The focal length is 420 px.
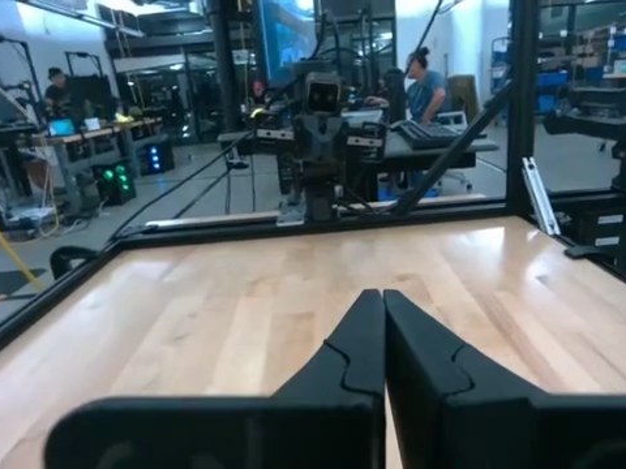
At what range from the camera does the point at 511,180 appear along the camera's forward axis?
744mm

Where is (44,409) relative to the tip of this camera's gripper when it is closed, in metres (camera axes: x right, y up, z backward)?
(-0.254, -0.135, -0.278)

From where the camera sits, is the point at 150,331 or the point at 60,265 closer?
the point at 150,331

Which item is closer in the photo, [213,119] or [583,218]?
[583,218]

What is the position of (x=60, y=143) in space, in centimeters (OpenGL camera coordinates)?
(-215.4, 77.5, -376.7)

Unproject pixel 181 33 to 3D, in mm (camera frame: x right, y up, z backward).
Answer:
(-1461, 2261, -4855)

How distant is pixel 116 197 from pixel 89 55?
1.617 metres

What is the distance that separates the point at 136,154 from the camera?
480.0 centimetres

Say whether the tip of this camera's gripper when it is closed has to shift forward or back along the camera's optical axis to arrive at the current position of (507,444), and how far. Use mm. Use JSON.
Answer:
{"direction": "back", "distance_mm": 68}

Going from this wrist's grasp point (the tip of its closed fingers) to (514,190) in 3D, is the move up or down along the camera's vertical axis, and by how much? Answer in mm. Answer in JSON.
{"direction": "up", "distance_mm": 100}

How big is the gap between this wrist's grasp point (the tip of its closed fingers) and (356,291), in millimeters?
433

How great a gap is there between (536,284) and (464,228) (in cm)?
22.7

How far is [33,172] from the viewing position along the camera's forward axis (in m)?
3.849

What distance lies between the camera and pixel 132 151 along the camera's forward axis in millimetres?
4656

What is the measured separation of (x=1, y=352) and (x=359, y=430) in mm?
586

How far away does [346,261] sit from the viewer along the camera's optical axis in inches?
24.96

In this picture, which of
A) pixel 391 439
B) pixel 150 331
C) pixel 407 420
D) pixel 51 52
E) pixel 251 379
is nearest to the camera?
pixel 407 420

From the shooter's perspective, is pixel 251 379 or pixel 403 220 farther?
pixel 403 220

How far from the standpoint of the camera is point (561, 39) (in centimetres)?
428.7

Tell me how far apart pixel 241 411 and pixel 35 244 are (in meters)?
4.200

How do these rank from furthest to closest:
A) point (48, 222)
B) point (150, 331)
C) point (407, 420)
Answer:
point (48, 222), point (150, 331), point (407, 420)

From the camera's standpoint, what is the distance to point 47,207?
150.44 inches

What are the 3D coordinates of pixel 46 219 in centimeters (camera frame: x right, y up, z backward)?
(-232.7, 12.9, -385.1)

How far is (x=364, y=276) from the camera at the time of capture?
576mm

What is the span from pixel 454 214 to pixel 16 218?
4.036m

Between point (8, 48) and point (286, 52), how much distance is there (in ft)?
13.901

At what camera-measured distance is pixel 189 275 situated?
64.2 cm
